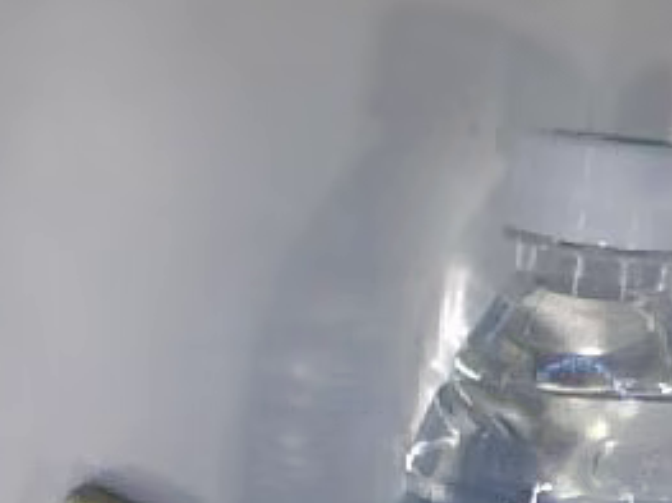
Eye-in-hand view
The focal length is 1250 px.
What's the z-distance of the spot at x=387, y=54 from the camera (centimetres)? 24.6
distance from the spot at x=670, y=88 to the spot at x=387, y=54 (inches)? 2.2
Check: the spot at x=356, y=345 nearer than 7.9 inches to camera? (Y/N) N
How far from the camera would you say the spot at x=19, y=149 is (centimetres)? 26.0
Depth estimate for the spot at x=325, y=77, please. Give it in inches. 9.8
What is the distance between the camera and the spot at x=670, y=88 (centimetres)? 23.7
